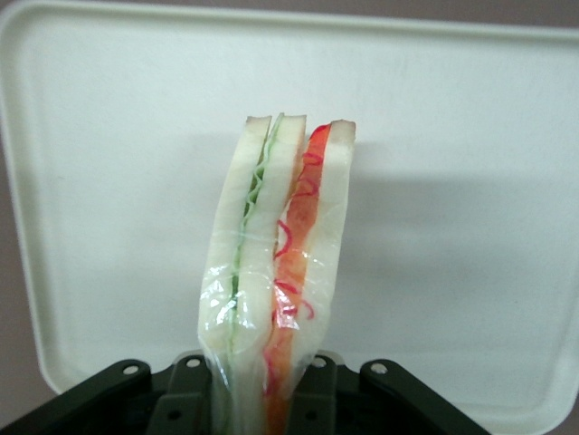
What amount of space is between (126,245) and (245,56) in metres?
0.14

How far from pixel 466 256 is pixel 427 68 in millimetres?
121

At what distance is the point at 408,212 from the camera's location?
223 mm

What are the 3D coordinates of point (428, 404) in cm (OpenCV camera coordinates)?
(3.5, 4.6, 8.8)

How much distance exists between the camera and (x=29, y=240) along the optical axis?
237 millimetres

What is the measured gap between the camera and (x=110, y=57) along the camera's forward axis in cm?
20.4

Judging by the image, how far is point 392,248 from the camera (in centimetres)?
22.9

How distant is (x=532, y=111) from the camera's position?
20.8 centimetres

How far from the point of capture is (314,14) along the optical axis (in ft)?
0.65

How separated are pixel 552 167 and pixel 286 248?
194 millimetres

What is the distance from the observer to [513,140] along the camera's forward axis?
0.21 m

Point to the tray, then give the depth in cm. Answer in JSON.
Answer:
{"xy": [470, 181], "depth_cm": 21.9}

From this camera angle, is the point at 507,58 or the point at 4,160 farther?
the point at 4,160

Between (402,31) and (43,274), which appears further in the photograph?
(43,274)

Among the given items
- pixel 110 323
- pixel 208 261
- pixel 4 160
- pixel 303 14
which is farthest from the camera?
pixel 110 323

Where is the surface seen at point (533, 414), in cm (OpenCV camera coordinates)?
(18.4, 14.6, 26.6)

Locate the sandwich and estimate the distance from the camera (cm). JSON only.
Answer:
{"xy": [280, 263], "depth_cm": 11.9}

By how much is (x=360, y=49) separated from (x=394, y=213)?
10.0cm

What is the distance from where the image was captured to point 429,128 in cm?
21.1
